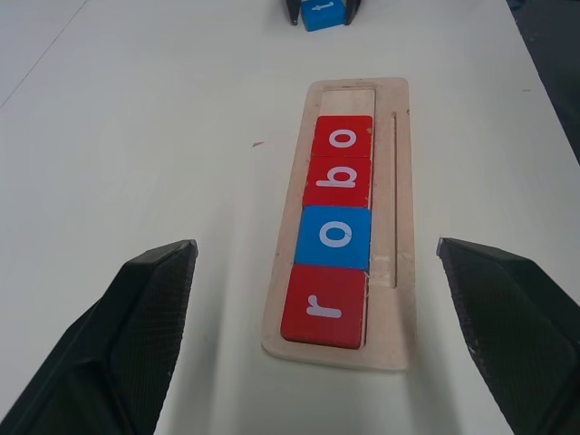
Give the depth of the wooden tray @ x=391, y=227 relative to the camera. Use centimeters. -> 14.7 centimeters
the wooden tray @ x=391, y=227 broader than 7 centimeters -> no
